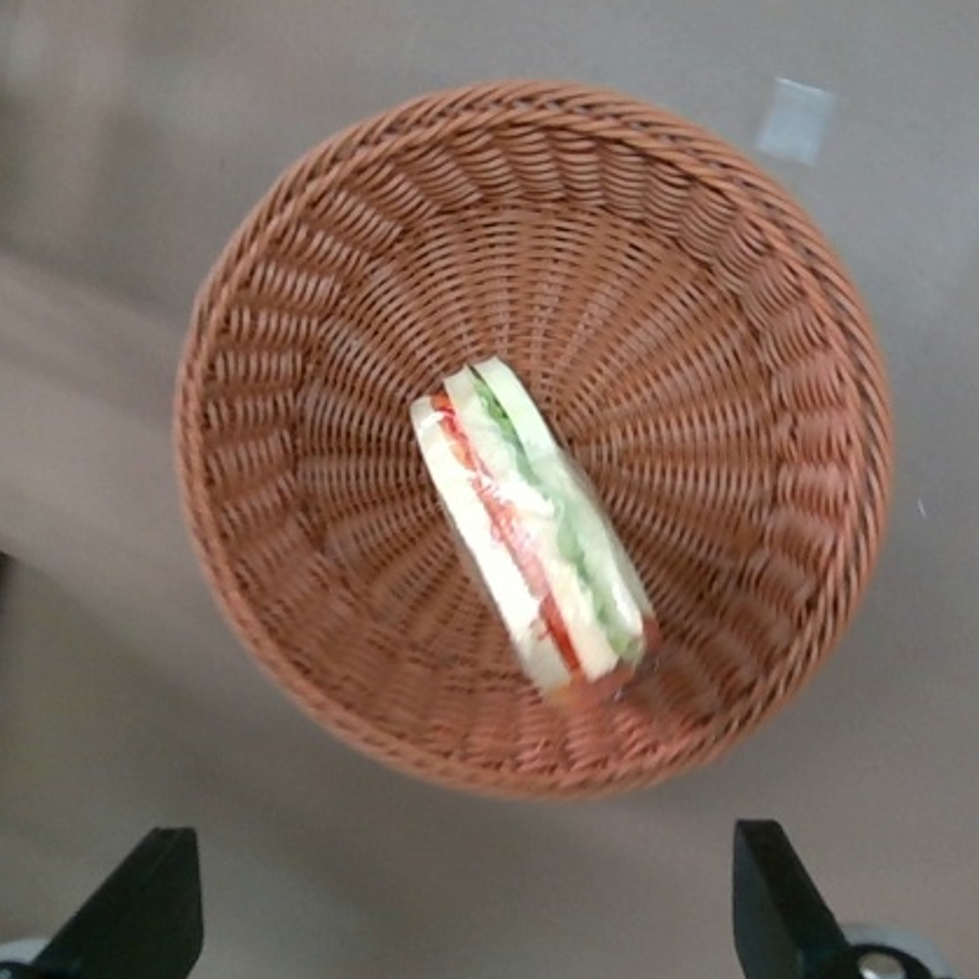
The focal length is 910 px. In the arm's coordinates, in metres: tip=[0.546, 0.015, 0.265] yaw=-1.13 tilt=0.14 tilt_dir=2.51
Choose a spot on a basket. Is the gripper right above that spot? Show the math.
Basket: at (564, 232)
Where the gripper would land: (552, 535)
Offset right in the image ≈ -0.003 m
Offset up in the image ≈ 0.112 m
Image right, in the arm's axes = (cos(yaw), sin(yaw)) = (cos(-1.13), sin(-1.13)) = (0.427, -0.904)
Image up, in the arm's axes = (-sin(yaw), cos(yaw)) = (0.904, 0.427)
Move = offset right × image right + offset up × image up = -0.003 × (0.427, -0.904) + 0.112 × (0.904, 0.427) = (0.100, 0.051) m
New position = tip + move = (0.546, 0.015) + (0.100, 0.051) = (0.646, 0.066) m
Length of the move = √(0.100² + 0.051²) = 0.112 m
Lined up (within 0.02 m)? 0.112 ≥ 0.02, so no
